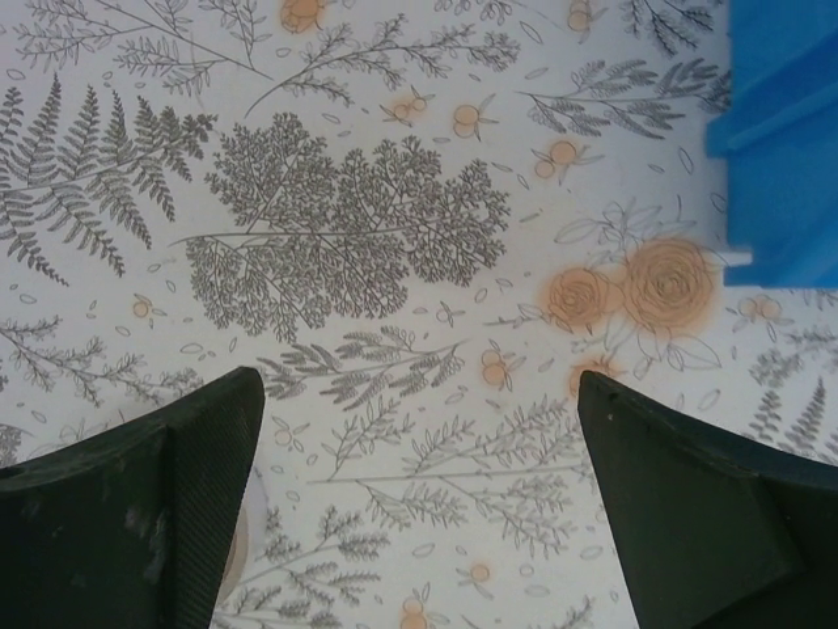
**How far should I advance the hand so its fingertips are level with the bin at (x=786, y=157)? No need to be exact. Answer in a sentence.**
The gripper's remaining advance to be level with the bin at (x=786, y=157) is 8 centimeters.

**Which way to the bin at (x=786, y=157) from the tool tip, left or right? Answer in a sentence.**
The lateral correction needed for the bin at (x=786, y=157) is to the right.

